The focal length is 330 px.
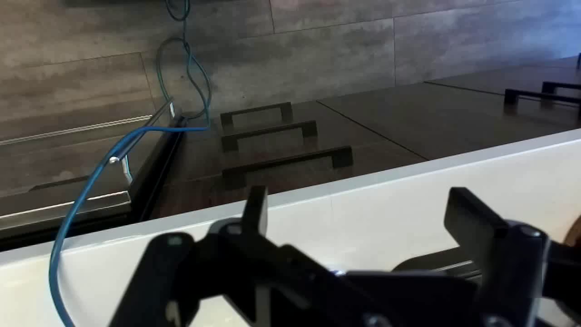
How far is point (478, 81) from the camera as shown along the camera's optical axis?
1.211m

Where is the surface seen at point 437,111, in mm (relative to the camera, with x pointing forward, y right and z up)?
(885, 385, 142)

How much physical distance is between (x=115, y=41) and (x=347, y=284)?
4.176 ft

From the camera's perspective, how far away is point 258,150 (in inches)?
29.02

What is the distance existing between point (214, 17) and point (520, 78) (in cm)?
107.6

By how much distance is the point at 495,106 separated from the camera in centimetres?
85.3

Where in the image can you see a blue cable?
(86, 186)

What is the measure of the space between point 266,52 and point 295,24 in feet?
0.468

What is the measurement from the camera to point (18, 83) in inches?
42.92

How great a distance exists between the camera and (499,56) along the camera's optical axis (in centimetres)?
139.9

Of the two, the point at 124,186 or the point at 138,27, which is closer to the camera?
the point at 124,186

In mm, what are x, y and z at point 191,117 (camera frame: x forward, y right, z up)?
(1233, -372, 174)

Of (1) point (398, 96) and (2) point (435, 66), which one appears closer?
(1) point (398, 96)

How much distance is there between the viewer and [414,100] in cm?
103.6

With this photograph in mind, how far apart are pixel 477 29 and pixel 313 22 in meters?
0.682

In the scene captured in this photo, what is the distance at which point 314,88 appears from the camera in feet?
4.237

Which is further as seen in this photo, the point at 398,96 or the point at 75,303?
the point at 398,96

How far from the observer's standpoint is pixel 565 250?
0.370ft
